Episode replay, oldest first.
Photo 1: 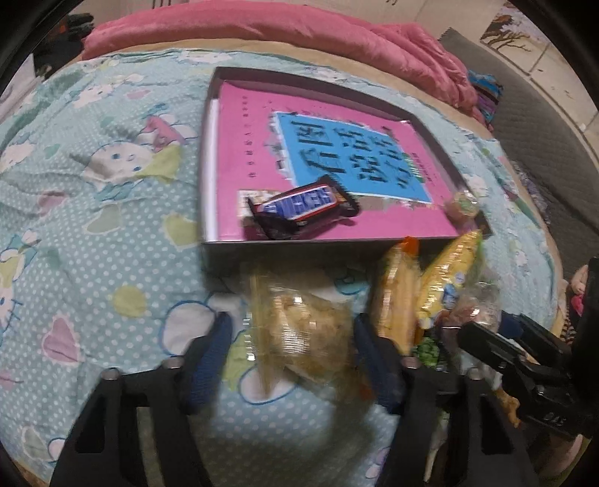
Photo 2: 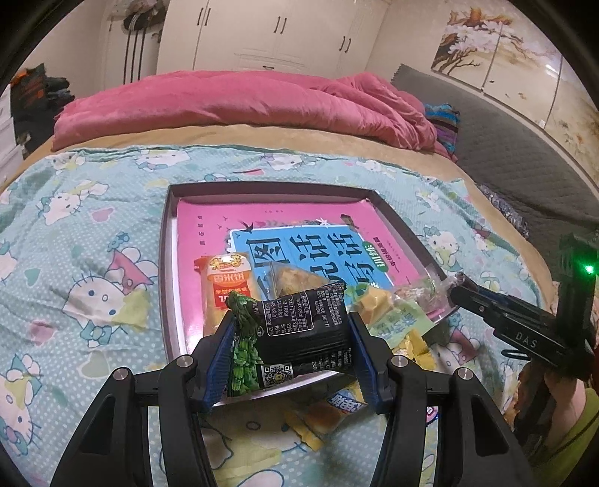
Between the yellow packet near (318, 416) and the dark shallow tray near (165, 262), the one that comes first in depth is the yellow packet.
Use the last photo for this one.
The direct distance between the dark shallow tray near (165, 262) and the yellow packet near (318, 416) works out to 16.9 cm.
